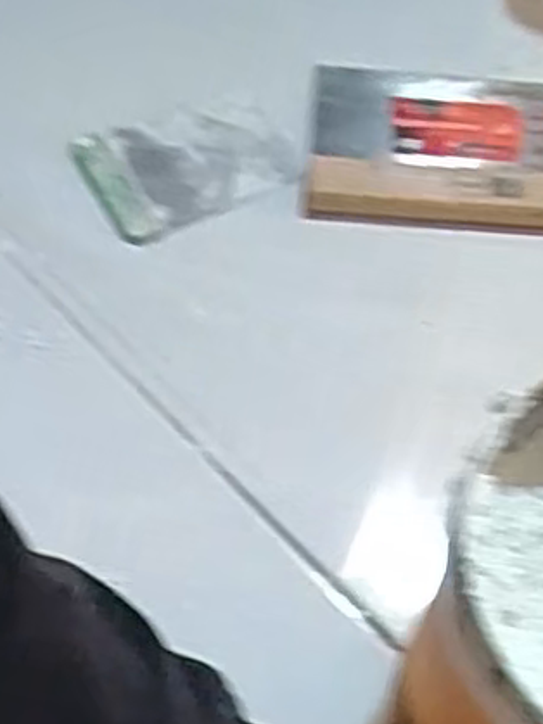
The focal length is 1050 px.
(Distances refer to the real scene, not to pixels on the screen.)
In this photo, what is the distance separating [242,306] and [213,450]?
0.082 meters

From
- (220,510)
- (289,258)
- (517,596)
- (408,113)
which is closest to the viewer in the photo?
(517,596)

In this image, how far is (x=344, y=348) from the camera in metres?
0.538

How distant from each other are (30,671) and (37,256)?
344 mm

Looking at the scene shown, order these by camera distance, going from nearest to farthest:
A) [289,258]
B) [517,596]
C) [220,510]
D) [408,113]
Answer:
1. [517,596]
2. [220,510]
3. [289,258]
4. [408,113]

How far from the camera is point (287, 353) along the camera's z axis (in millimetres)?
536

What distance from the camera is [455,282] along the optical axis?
570 millimetres

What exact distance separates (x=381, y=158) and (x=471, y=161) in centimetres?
5.3

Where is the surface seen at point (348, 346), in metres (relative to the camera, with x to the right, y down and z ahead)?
(0.040, -0.008, 0.539)

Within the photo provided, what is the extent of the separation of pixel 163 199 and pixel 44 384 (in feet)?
0.422

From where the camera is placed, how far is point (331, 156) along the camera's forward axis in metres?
0.610

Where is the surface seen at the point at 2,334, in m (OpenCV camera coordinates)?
(-0.139, -0.014, 0.558)

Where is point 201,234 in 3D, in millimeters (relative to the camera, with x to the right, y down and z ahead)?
(-38, -69, 585)

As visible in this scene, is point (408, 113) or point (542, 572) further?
point (408, 113)

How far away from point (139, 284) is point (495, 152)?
0.221 metres

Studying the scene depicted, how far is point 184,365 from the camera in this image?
0.544 metres

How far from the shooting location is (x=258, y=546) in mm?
498

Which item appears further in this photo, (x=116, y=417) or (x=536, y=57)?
(x=536, y=57)

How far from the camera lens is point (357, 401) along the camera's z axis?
53.0cm

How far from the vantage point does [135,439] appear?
531 mm

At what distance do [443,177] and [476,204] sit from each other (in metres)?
0.025

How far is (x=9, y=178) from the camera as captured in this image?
0.614 m

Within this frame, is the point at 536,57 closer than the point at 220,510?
No
